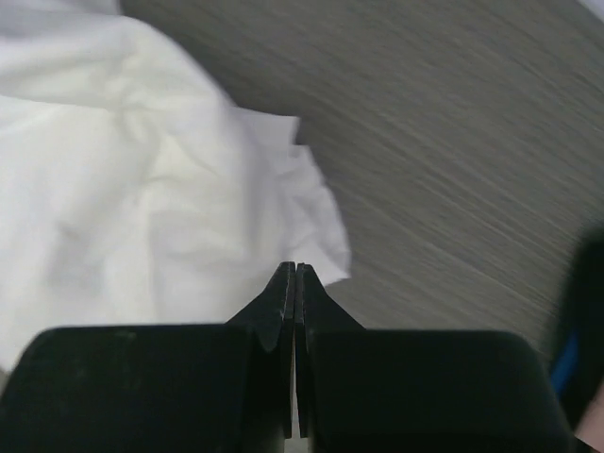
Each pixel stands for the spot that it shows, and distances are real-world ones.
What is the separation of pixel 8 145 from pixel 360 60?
0.202 metres

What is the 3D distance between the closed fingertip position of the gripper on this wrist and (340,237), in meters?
0.088

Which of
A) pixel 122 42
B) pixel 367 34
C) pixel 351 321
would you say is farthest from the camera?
pixel 367 34

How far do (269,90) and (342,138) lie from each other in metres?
0.055

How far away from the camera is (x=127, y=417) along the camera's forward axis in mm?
30

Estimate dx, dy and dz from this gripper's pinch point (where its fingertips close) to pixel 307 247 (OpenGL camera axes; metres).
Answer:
(0.005, 0.005, -0.072)

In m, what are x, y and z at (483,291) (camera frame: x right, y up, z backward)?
(0.133, -0.048, -0.271)

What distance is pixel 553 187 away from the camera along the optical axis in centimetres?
27.0

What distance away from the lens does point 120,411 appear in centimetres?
3.0

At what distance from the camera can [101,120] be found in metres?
0.182

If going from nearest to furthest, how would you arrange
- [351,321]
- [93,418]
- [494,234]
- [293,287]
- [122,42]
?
1. [93,418]
2. [351,321]
3. [293,287]
4. [122,42]
5. [494,234]

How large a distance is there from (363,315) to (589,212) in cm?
19.0

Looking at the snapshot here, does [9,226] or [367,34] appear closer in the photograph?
[9,226]

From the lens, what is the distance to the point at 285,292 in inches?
4.20

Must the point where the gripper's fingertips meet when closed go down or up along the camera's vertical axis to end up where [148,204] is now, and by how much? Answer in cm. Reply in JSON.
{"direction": "up", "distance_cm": 2.9}

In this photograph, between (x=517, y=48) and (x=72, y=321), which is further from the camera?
(x=517, y=48)

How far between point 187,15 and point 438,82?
16.6 centimetres

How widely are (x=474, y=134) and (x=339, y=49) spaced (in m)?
0.110

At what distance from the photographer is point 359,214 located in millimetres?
250

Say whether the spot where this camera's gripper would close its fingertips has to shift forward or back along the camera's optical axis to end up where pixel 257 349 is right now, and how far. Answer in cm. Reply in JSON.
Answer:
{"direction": "back", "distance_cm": 10.8}

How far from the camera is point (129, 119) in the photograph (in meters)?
0.186

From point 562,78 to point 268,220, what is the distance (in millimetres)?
236

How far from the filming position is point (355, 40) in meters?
0.237

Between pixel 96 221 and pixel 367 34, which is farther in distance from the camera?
pixel 367 34

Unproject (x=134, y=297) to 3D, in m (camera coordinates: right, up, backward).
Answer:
(-0.089, -0.038, -0.194)

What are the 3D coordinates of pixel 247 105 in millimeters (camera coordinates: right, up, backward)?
(-35, 76, -231)

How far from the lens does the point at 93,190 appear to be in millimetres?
184
